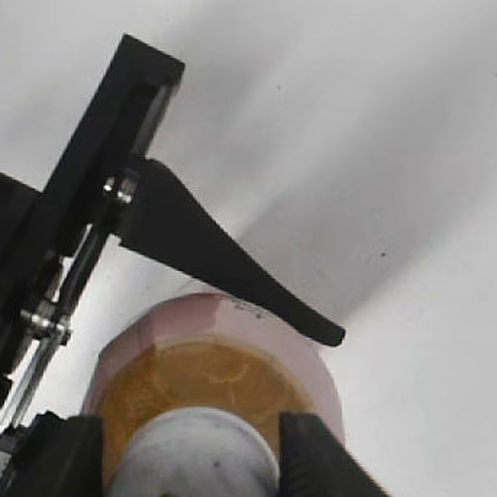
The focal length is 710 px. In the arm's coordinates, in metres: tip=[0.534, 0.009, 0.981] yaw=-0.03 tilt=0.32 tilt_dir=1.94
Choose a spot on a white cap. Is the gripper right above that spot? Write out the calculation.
White cap: pixel (191, 493)
Where the gripper would land: (193, 470)
Error right in the image ≈ 0.002 m
Error up in the image ≈ 0.001 m
Image right, in the arm's axes = (cos(yaw), sin(yaw)) = (cos(-0.03), sin(-0.03)) = (1.000, -0.030)
Image up, in the arm's axes = (-sin(yaw), cos(yaw)) = (0.030, 1.000)
Move = error right × image right + error up × image up = 0.002 × (1.000, -0.030) + 0.001 × (0.030, 1.000) = (0.002, 0.001) m
Goal = tip + move = (0.534, 0.009) + (0.002, 0.001) = (0.536, 0.010) m
Length of the move = √(0.002² + 0.001²) = 0.002 m
Lined up (within 0.02 m)? 0.002 < 0.02, so yes
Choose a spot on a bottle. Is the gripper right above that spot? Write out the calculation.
Bottle: pixel (191, 387)
Where the gripper would land: (193, 470)
Error right in the image ≈ -0.002 m
Error up in the image ≈ 0.009 m
Image right, in the arm's axes = (cos(yaw), sin(yaw)) = (cos(-0.03), sin(-0.03)) = (1.000, -0.030)
Image up, in the arm's axes = (-sin(yaw), cos(yaw)) = (0.030, 1.000)
Move = error right × image right + error up × image up = -0.002 × (1.000, -0.030) + 0.009 × (0.030, 1.000) = (-0.002, 0.009) m
Goal = tip + move = (0.534, 0.009) + (-0.002, 0.009) = (0.532, 0.018) m
Length of the move = √((-0.002)² + 0.009²) = 0.009 m
Lined up (within 0.02 m)? 0.009 < 0.02, so yes
